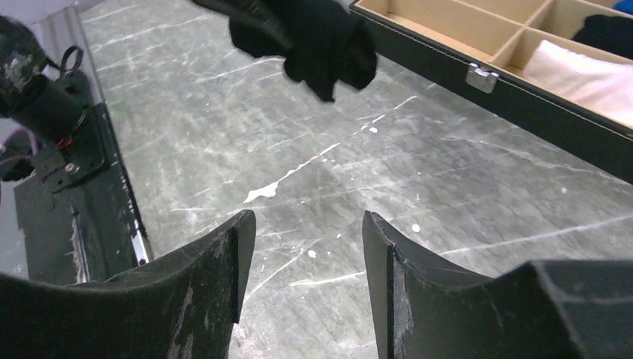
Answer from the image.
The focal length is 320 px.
After a 5.2 inches push forward along its pointing axis, is the end effector still shy of the black cloth at (605, 34)? Write 1 for yes and 0 for no. -> 1
In order to align with the black cloth at (605, 34), should the arm translate left or right? Reply in plain English. -> To reach the black cloth at (605, 34), the hand has to go right.
